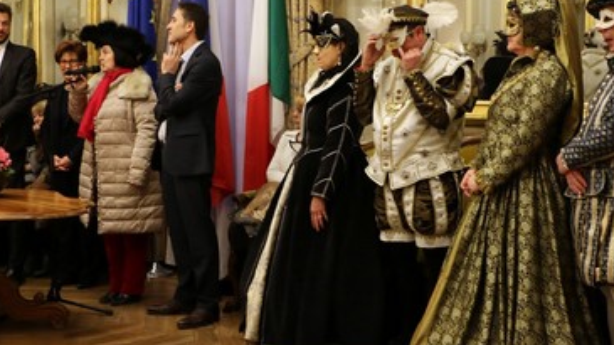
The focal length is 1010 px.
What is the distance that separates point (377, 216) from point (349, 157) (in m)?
0.28

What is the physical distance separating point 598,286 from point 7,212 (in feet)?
7.42

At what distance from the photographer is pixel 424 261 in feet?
14.0

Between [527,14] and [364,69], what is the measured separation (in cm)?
80

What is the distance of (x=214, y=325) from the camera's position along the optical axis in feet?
15.6

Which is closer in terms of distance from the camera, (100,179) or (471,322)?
(471,322)

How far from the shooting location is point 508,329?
348 cm

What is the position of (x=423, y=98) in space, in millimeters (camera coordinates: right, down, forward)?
(436, -278, 3791)

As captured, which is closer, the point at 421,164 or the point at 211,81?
the point at 421,164

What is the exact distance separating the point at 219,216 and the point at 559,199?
2775mm

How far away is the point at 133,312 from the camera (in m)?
5.04

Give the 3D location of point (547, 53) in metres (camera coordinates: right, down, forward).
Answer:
(0.85, -0.42, 3.57)

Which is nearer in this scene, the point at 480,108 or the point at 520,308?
the point at 520,308

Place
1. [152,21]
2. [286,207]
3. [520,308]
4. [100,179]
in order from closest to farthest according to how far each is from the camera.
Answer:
[520,308] → [286,207] → [100,179] → [152,21]

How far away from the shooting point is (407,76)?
384cm

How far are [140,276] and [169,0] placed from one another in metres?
1.95

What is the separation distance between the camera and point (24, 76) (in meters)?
5.56

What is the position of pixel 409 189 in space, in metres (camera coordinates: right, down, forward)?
(0.39, 0.06, 3.89)

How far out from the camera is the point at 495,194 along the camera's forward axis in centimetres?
360

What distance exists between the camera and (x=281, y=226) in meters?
4.24

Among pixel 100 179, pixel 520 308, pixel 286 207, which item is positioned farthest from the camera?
pixel 100 179

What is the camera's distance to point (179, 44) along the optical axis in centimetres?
483

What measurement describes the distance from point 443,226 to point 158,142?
1745 millimetres
